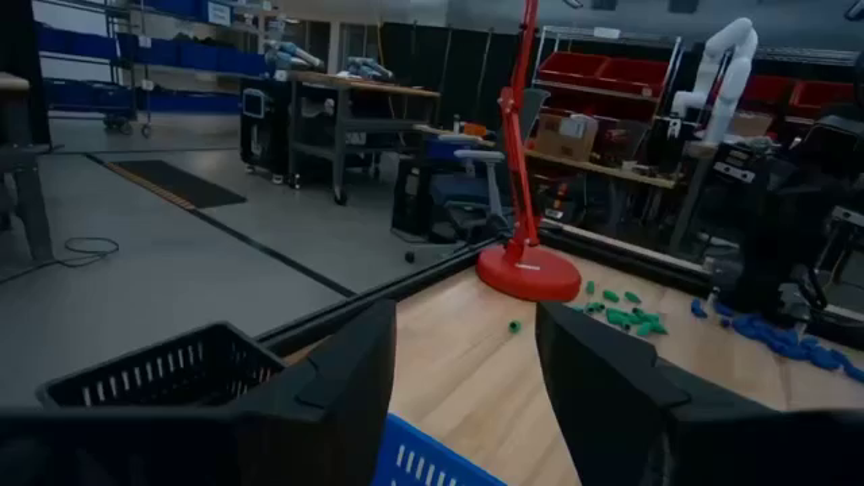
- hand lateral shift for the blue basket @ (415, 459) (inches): 0.8 to the left
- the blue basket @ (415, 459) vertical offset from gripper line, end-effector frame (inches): 5.4 down
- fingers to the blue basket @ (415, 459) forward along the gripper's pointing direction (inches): 3.5
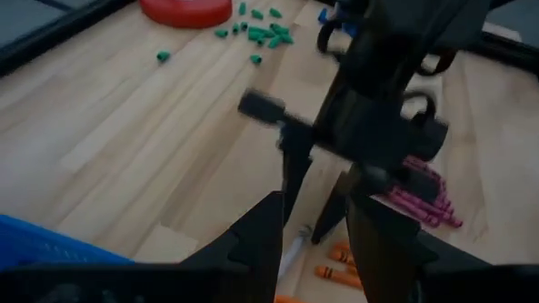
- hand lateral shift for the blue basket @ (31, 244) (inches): 7.4 to the left
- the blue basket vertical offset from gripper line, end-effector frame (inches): 2.7 down
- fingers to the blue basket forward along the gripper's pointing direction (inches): 2.7
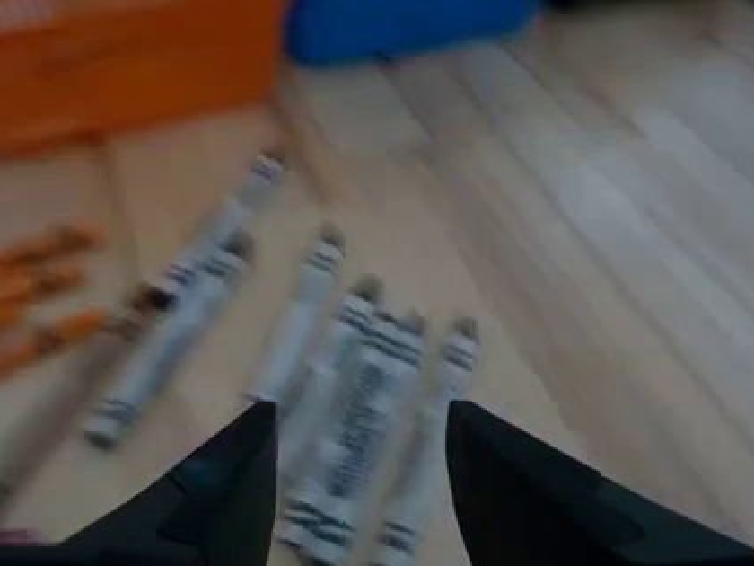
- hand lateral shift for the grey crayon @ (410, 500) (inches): 0.7 to the right
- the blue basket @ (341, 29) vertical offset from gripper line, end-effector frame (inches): 3.5 up
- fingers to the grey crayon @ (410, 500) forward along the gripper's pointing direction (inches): 1.6
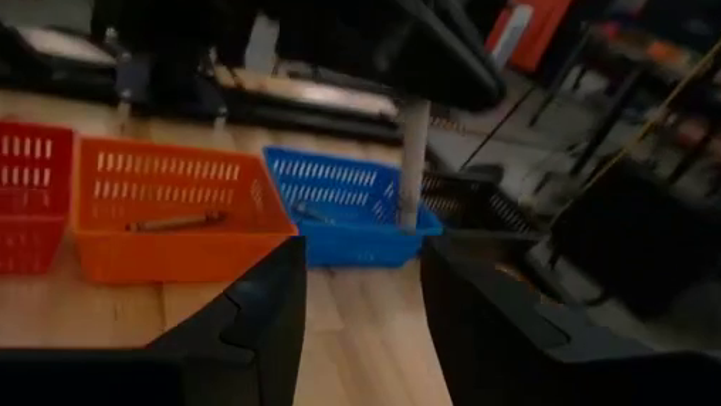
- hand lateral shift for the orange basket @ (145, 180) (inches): 6.1 to the left
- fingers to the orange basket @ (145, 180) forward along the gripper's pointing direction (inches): 10.3
